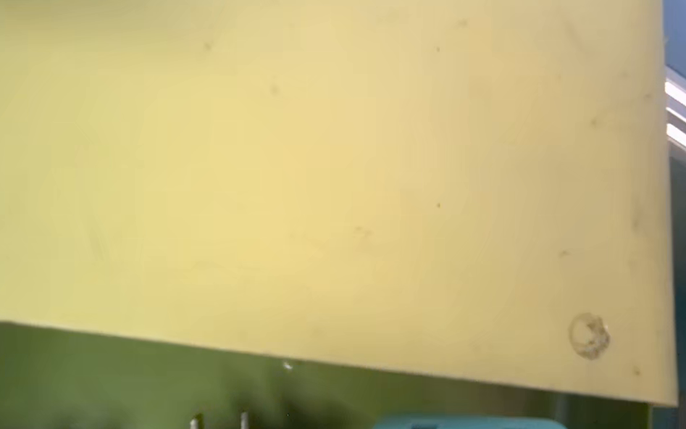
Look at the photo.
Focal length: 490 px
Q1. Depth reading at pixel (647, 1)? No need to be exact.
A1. 126 mm

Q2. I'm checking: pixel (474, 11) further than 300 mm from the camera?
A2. No

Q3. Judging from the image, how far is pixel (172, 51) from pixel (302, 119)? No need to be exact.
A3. 27 mm

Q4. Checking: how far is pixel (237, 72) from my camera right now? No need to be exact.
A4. 110 mm

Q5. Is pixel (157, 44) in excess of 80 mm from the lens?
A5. Yes

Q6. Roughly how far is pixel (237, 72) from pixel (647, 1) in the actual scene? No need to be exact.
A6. 109 mm

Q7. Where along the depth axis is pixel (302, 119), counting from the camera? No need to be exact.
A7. 109 mm

